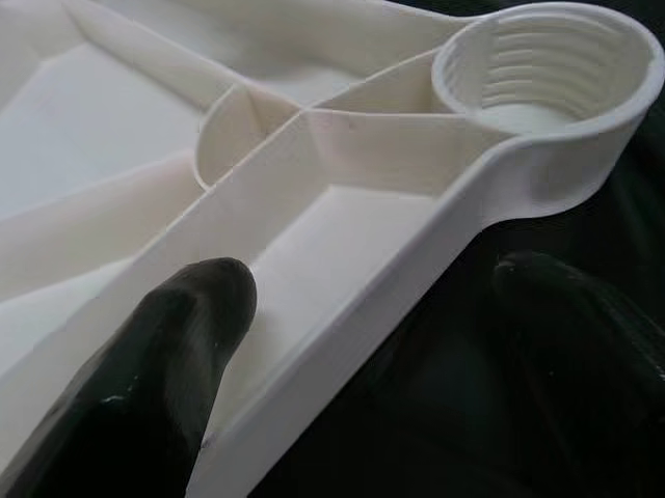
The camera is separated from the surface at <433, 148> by 0.11 m.
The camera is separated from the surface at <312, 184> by 0.14 m.
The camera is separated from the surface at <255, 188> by 0.13 m.
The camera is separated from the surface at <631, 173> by 0.11 m.
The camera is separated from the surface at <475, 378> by 0.09 m.
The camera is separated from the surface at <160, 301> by 0.07 m.
